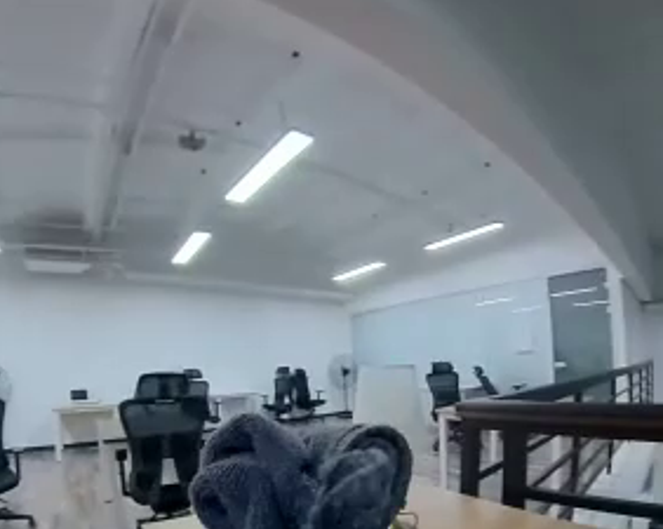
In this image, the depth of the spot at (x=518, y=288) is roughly 503.8cm.
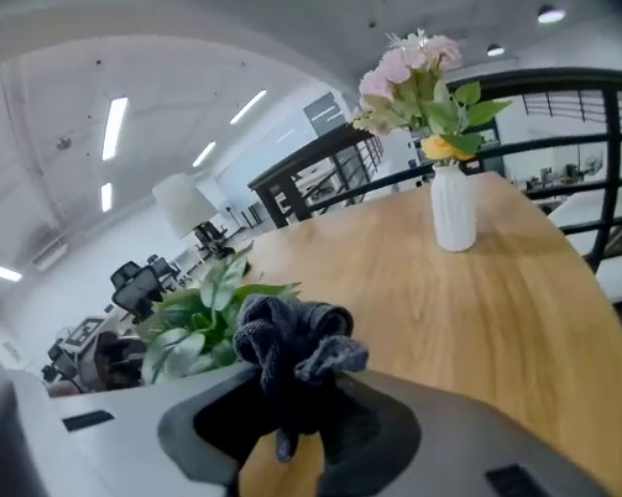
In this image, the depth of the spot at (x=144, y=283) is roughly 138.6cm.
